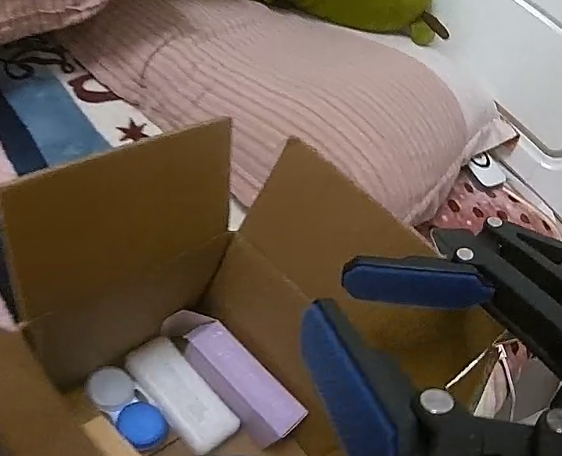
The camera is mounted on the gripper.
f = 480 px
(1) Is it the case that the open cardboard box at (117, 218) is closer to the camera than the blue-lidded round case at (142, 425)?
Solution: Yes
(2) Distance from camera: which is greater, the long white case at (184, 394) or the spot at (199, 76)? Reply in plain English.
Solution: Of the long white case at (184, 394) and the spot at (199, 76), the more distant from the viewpoint is the spot at (199, 76).
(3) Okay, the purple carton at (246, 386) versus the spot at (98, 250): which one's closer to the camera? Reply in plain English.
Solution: Of the spot at (98, 250) and the purple carton at (246, 386), the one nearer the lens is the spot at (98, 250).
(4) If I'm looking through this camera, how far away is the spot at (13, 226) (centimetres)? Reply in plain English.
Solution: The range from the camera to the spot at (13, 226) is 16.4 cm.
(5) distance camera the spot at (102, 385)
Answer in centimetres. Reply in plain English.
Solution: The distance from the camera to the spot at (102, 385) is 27.1 cm.
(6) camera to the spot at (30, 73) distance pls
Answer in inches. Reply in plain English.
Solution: Along the camera's viewing axis, the spot at (30, 73) is 18.4 in out.
